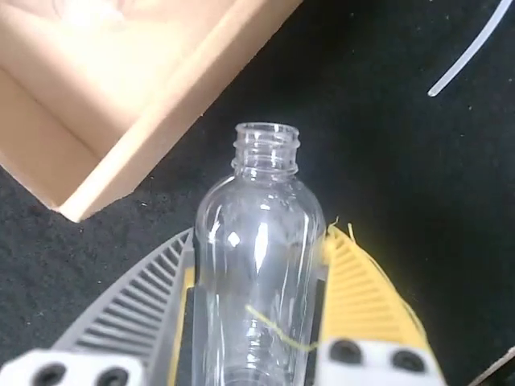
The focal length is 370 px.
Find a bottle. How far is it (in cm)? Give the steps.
Location: (260, 225)
Opposite edges: (196, 253), (320, 256)
Apparent size = sqrt((320 - 196)^2 + (256 - 253)^2) = 124 px
True size: about 4.1 cm
Depth = focal length * true size / apparent size = 370 * 4.1 / 124 = 12.2 cm
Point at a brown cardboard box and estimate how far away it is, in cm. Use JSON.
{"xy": [97, 104], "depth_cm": 17.5}
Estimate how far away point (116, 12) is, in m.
0.17
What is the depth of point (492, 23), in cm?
15.2
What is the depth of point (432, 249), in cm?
16.9
